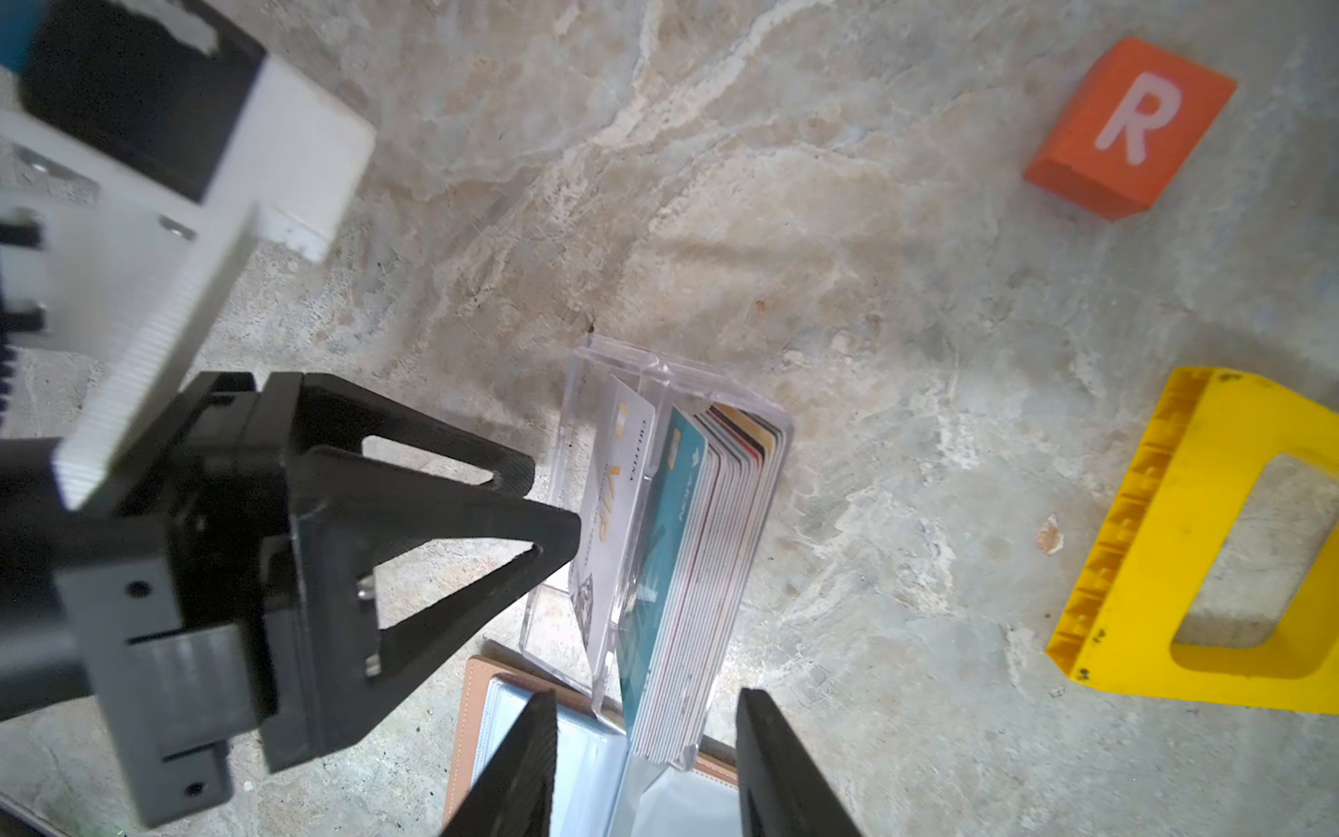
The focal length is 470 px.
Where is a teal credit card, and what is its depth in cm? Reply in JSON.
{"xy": [685, 446], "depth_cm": 12.2}
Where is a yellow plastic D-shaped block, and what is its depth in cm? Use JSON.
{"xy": [1113, 614], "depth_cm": 14.5}
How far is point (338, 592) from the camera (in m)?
0.10
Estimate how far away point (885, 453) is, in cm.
16.8
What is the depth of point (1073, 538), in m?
0.16
